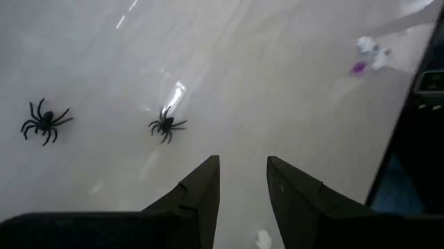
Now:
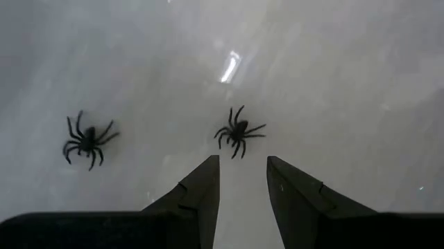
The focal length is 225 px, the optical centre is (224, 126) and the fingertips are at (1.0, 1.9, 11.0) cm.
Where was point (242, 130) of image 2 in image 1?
[169, 123]
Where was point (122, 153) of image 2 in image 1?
[73, 134]
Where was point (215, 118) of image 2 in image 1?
[149, 114]
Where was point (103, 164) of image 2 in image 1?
[56, 142]
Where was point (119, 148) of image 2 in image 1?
[72, 130]
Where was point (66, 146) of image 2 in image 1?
[26, 124]
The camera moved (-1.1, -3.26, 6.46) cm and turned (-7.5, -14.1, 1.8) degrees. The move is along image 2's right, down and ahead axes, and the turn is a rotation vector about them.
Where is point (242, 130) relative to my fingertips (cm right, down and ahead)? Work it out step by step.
In image 1: (169, 123)
Lens distortion: small
With the camera's turn undone = (169, 123) rotated by (7.5, 14.1, -1.8) degrees = (225, 95)
Disparity in y = 95 - 130 = -35 px
Pixels from centre = 95 - 126 = -31 px
Depth = (focal length × move down - pixels from centre × move ahead) / disparity = (225 × (-3.26) - (-31) × 6.46) / (-35) = (-733.5 - (-200.26)) / (-35) = -533.24 / (-35) = 15.2 cm
Right of the camera = (x - centre x) × depth / focal length = (242 - 224) × 15.2 / 225 = 1.2 cm
Down from the camera = (y - centre y) × depth / focal length = (130 - 126) × 15.2 / 225 = 0.3 cm
Offset = (right, down, depth) - fingertips = (1.2, 0.3, 15.2) - (1.0, 1.9, 11.0) = (0.2, -1.6, 4.2) cm
Is that point where the fingertips would close? no
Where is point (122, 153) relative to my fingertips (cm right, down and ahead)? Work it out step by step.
In image 1: (73, 134)
Lens distortion: small
With the camera's turn undone = (73, 134) rotated by (7.5, 14.1, -1.8) degrees = (143, 109)
Disparity in y = 109 - 153 = -44 px
Pixels from centre = 109 - 126 = -17 px
Depth = (focal length × move down - pixels from centre × move ahead) / disparity = (225 × (-3.26) - (-17) × 6.46) / (-44) = (-733.5 - (-109.82)) / (-44) = -623.68 / (-44) = 14.2 cm
Right of the camera = (x - centre x) × depth / focal length = (122 - 224) × 14.2 / 225 = -6.4 cm
Down from the camera = (y - centre y) × depth / focal length = (153 - 126) × 14.2 / 225 = 1.7 cm
Offset = (right, down, depth) - fingertips = (-6.4, 1.7, 14.2) - (1.0, 1.9, 11.0) = (-7.4, -0.2, 3.2) cm
Is that point where the fingertips would close? no
